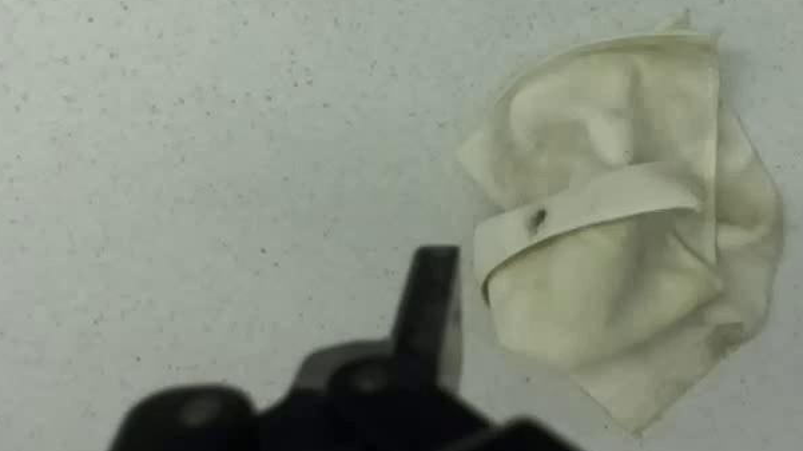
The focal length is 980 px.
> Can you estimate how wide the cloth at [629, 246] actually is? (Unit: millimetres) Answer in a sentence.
I'd say 157 mm.
